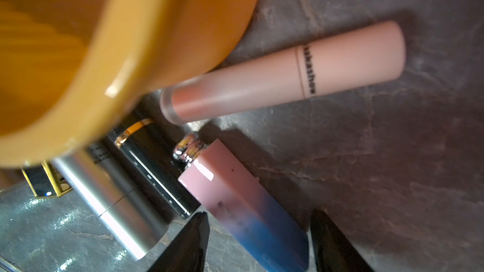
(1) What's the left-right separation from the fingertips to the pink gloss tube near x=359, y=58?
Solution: About 32 millimetres right, I think.
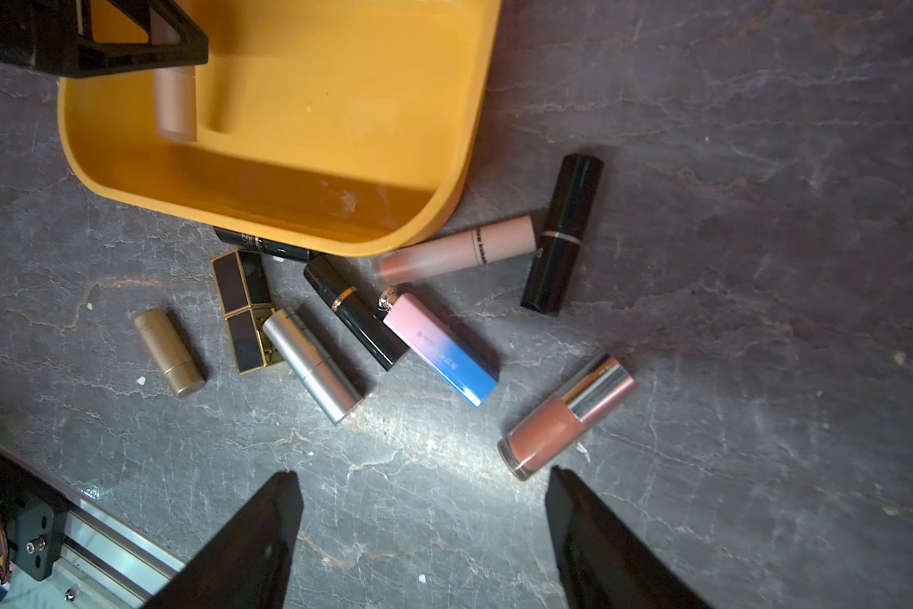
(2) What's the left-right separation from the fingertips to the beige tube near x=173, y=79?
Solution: About 165 millimetres left, I think.
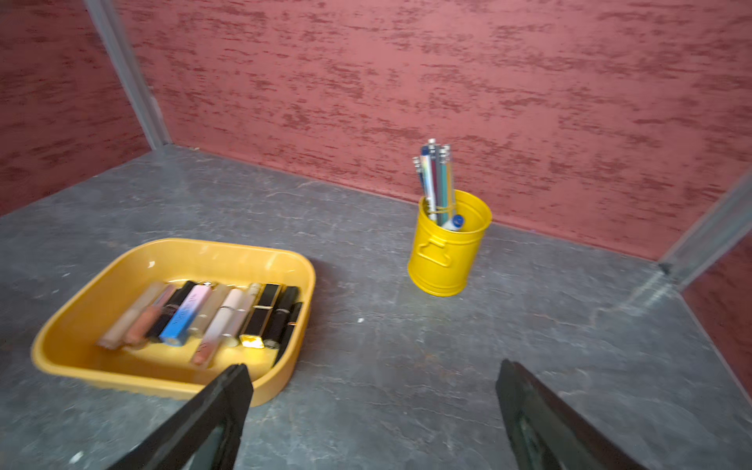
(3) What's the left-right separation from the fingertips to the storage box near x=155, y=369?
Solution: About 240 millimetres left, I think.
